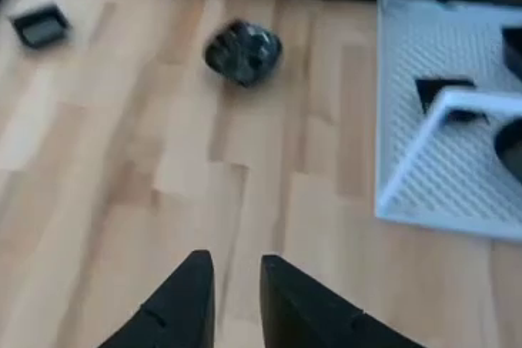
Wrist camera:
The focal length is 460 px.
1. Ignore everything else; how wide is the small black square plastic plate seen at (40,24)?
0.059 m
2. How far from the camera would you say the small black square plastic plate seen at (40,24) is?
0.573 m
